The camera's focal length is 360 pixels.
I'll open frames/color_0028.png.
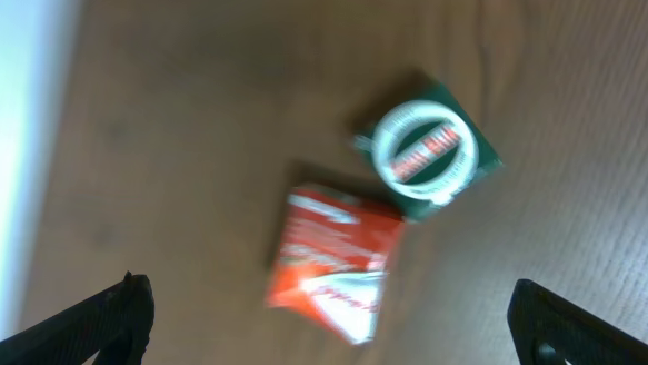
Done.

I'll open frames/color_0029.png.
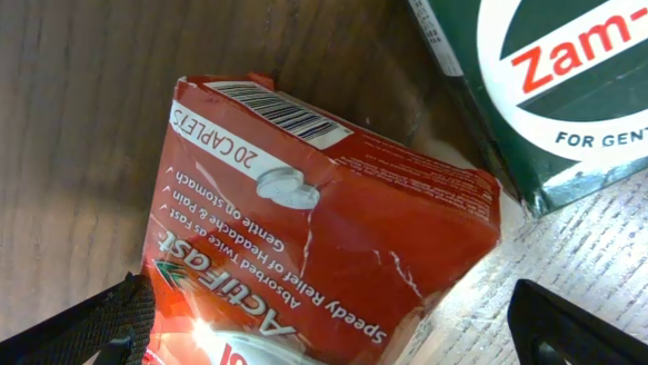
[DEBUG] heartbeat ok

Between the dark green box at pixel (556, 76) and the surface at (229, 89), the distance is 7 centimeters.
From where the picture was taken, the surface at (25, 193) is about 12 centimeters away.
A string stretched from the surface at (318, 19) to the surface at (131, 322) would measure 9 centimeters.
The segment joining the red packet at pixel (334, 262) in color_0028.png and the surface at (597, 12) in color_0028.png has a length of 21 centimeters.
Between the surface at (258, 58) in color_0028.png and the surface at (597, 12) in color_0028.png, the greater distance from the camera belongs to the surface at (258, 58) in color_0028.png.
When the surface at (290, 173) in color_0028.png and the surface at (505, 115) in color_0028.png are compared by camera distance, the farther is the surface at (290, 173) in color_0028.png.
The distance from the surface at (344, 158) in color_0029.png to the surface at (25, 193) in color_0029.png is 12 centimeters.
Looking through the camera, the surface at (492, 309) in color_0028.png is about 24 centimeters away.
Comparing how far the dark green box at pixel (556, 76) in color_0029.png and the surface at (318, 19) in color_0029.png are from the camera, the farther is the surface at (318, 19) in color_0029.png.
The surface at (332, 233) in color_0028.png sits 22 centimeters from the camera.
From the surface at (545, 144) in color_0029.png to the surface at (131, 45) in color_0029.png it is 11 centimeters.
